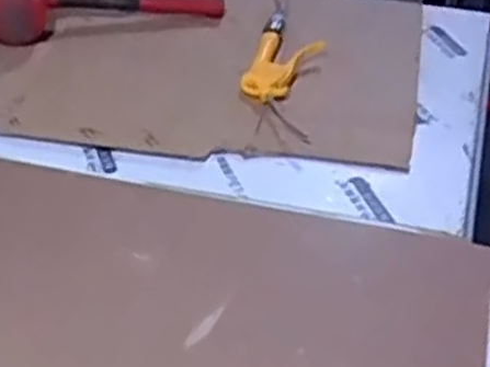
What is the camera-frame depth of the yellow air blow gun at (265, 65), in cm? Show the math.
Edge pixels: (284, 20), (239, 89)
True size parallel to the image plane ≈ 10.4 cm
Size in the image = sqrt((284 - 239)^2 + (89 - 20)^2) = 82 px
Focal length ≈ 800 px
Depth = focal length * true size / size in the image = 800 * 10.4 / 82 = 101.5 cm
